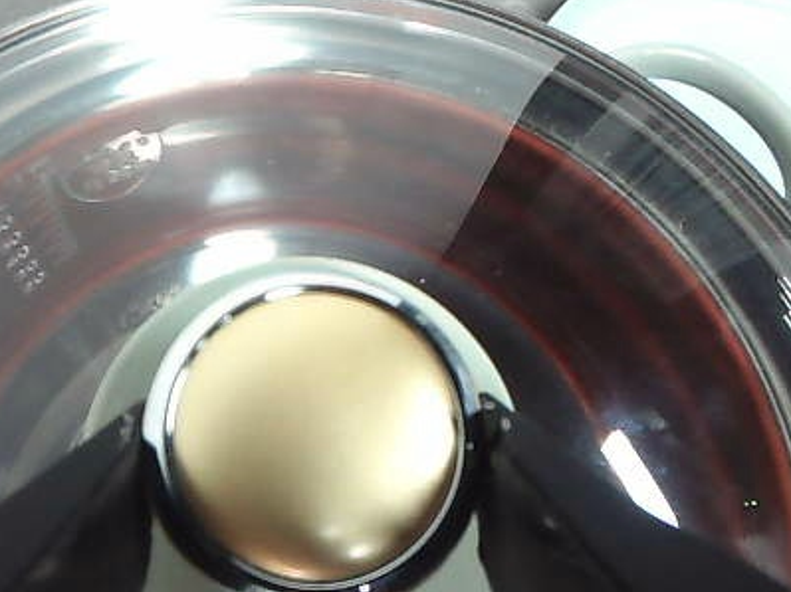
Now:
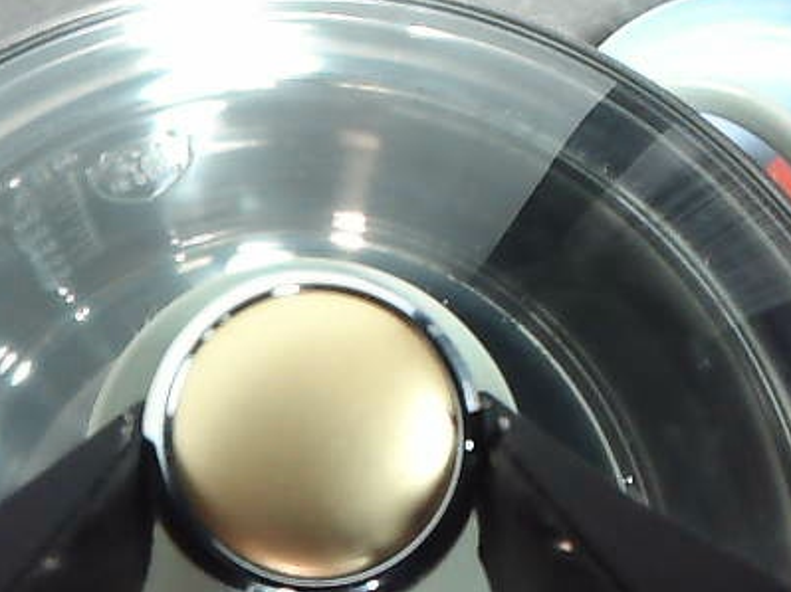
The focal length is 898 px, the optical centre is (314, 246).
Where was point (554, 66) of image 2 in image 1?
[511, 45]
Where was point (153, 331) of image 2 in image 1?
[150, 333]
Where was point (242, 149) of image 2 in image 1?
[212, 143]
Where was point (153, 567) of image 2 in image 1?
moved
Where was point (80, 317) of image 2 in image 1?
[58, 320]
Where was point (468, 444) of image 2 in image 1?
moved
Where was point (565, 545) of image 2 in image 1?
on the gripper
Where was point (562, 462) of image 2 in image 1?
on the gripper
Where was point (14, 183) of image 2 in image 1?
out of view
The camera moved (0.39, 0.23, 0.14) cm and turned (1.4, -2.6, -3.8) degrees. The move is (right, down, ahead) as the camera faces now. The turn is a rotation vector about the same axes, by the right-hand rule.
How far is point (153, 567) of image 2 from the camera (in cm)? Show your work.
Match in image 1: it moved, so can't triangulate
Depth ≈ 12.4 cm
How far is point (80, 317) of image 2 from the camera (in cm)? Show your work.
Match in image 1: (58, 320)
Lens distortion: small
Corrected for the turn = (58, 320) rotated by (-1.4, 2.6, 3.8) degrees = (96, 325)
Parallax in x = 96 - 80 = 16 px
Pixels from centre = 96 - 314 = -218 px
Depth = (focal length * move right - pixels from centre * move ahead) / parallax = (898 * 0.39 - (-218) * 0.14) / 16 = (350.22 - (-30.52)) / 16 = 380.74 / 16 = 23.8 cm
